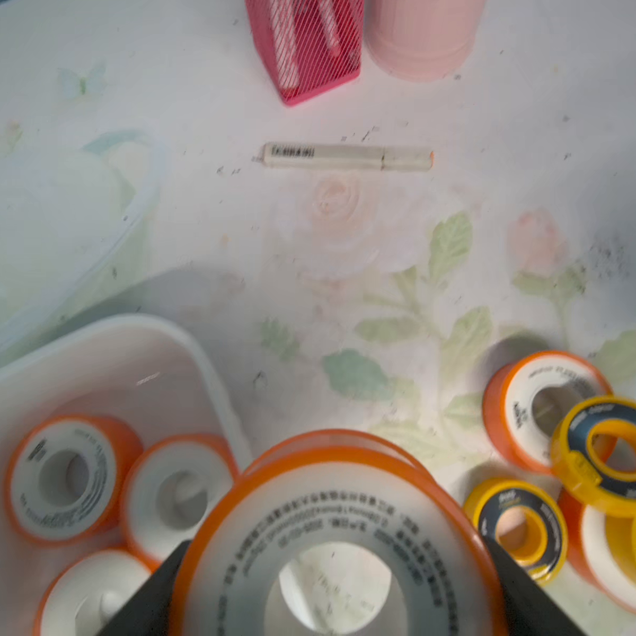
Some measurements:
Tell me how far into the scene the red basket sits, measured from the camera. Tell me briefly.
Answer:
It's 24.8 centimetres away.
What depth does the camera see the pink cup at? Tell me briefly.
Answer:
Approximately 25.5 centimetres.
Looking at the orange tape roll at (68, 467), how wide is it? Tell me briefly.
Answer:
Best guess: 7.1 centimetres.
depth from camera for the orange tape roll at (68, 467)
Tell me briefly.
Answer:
Looks like 22.4 centimetres.
